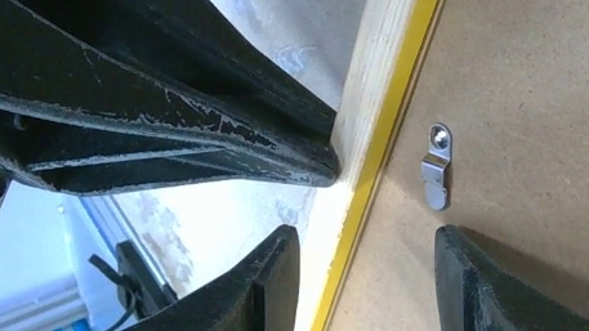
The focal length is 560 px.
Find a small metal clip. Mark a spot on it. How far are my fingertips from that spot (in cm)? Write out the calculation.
Where the fingertips would meet: pixel (367, 236), depth ~ 15.0 cm
Small metal clip: pixel (437, 160), depth ~ 14.6 cm
Ahead = object depth - fingertip depth = 14.6 - 15.0 = -0.4 cm
Right of the fingertips ~ 1.8 cm
Down from the fingertips ~ -2.0 cm
Straight-line distance = sqrt(ahead**2 + right**2 + down**2) = sqrt((-0.4)**2 + 1.8**2 + (-2.0)**2) = 2.7 cm
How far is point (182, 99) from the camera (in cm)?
12.5
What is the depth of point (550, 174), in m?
0.12
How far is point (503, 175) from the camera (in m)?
0.13
